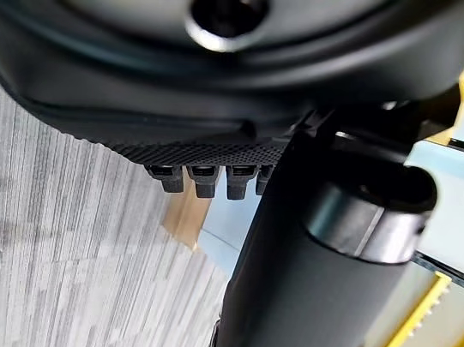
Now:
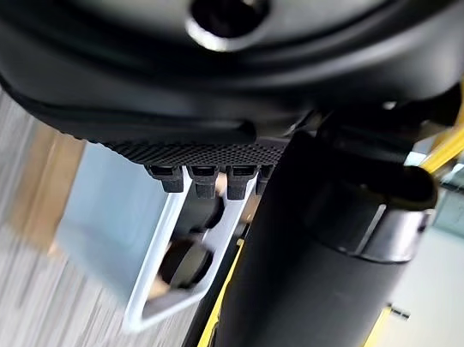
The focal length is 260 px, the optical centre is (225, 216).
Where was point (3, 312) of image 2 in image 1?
[156, 281]
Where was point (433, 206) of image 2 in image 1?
on the gripper
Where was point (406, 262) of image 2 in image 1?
on the gripper
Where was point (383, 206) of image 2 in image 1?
on the gripper
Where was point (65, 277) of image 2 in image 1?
[192, 258]
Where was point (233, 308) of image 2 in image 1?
on the gripper
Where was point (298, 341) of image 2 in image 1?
on the gripper
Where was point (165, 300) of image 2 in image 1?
hidden
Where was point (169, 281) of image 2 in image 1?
hidden
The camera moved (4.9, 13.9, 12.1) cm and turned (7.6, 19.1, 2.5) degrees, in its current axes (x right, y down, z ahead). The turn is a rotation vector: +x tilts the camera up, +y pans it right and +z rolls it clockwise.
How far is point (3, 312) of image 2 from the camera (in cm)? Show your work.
Same point in image 1: (156, 281)
Lens distortion: small
Without the rotation = (156, 281) rotated by (-7.6, -19.1, -2.5) degrees = (48, 340)
Shift in x = 48 - 3 = 45 px
Pixels from centre = 48 - 225 = -177 px
Depth = (focal length · move right - pixels from centre · move ahead) / shift = (260 · 4.9 - (-177) · 12.1) / 45 = (1274 - (-2141.7)) / 45 = 3415.7 / 45 = 75.9 cm
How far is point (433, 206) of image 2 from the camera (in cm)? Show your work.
Same point in image 1: it moves with the camera, so can't triangulate
Estimated depth ≈ 5.1 cm
